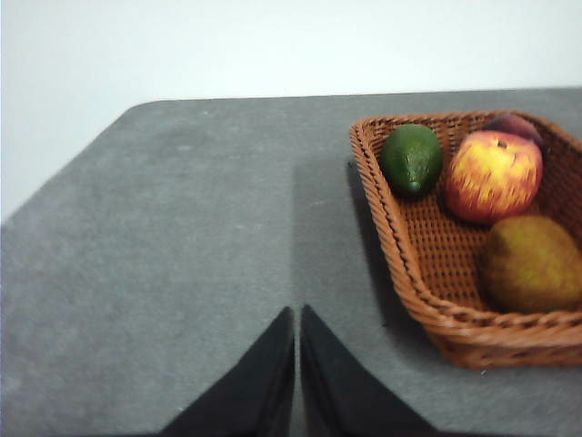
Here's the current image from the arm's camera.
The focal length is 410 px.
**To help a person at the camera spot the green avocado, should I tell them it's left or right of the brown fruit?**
left

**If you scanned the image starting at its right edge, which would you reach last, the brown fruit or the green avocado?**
the green avocado

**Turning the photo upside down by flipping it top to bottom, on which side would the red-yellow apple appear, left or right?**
right

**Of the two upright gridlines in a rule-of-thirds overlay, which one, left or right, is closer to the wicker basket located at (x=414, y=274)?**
right

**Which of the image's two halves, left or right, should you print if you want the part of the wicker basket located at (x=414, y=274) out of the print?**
left

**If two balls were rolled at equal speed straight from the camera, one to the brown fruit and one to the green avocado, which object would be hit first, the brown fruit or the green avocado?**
the brown fruit

